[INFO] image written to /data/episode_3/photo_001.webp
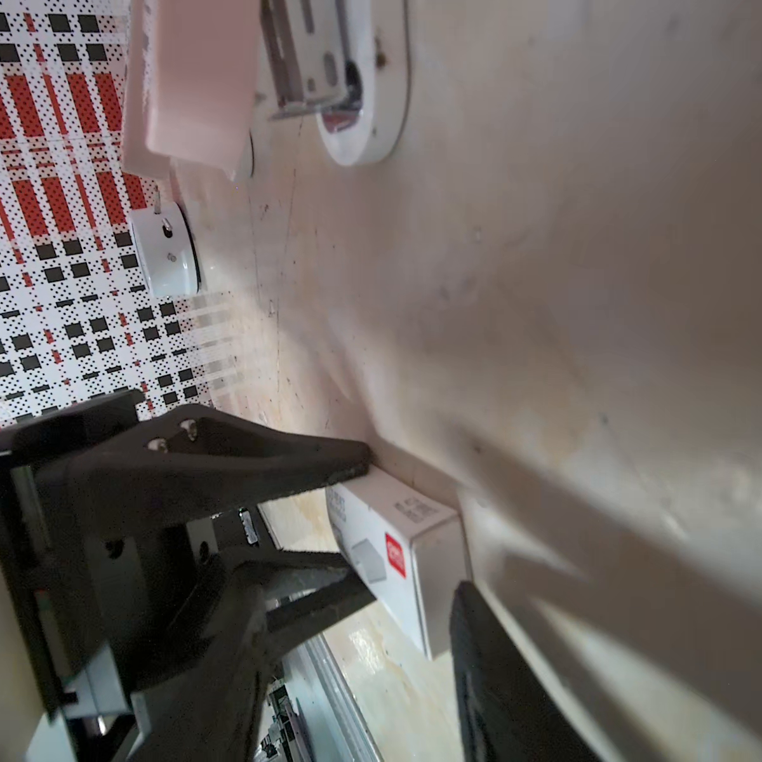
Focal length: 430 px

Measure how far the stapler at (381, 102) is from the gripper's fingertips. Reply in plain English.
The distance separating the stapler at (381, 102) from the fingertips is 3.9 inches.

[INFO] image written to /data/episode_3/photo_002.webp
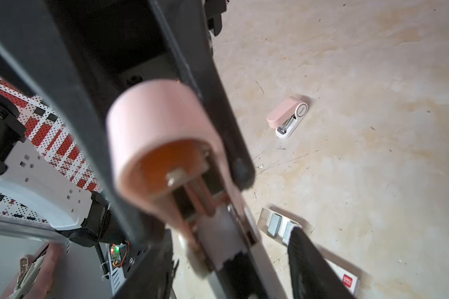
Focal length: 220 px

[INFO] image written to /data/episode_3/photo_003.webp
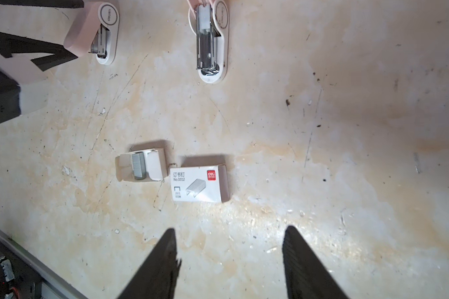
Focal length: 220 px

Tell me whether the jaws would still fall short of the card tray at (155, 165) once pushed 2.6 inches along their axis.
Yes

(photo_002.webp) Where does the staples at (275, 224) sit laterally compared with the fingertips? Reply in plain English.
Taken left-right from the claw, the staples at (275, 224) are located 2.7 inches to the right.

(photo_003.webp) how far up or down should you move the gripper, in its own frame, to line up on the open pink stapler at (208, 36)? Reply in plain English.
Viewed through the wrist-mounted camera, the open pink stapler at (208, 36) is displaced vertically from the gripper's boresight by 2.3 inches up.

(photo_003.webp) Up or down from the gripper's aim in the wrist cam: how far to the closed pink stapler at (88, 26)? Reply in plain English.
For the arm to point straight at the closed pink stapler at (88, 26), its up/down shift in the gripper's own frame is 2.4 inches up.

